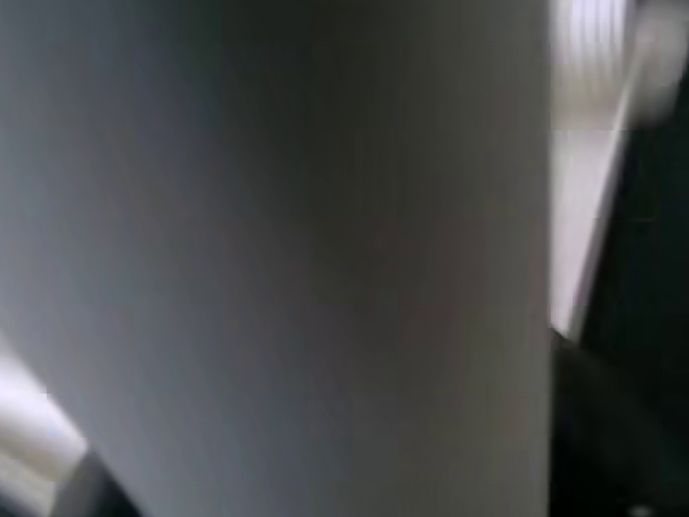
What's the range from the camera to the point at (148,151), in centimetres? 4.2
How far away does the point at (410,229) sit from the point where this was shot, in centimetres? 4.8
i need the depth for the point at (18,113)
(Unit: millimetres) 41
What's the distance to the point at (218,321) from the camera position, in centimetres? 4.9
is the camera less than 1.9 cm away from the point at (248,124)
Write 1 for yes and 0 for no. 0
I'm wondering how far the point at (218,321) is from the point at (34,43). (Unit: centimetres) 2.6
